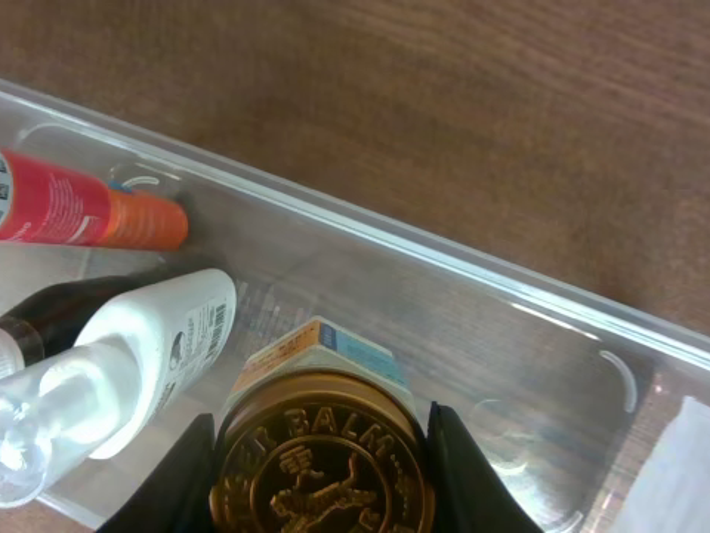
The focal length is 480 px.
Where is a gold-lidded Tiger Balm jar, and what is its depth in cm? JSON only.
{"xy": [321, 446], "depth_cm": 7.4}
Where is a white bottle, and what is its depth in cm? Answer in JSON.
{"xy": [58, 415], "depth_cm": 13.4}
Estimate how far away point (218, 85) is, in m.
0.251
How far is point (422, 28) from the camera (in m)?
0.234
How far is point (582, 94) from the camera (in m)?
0.224
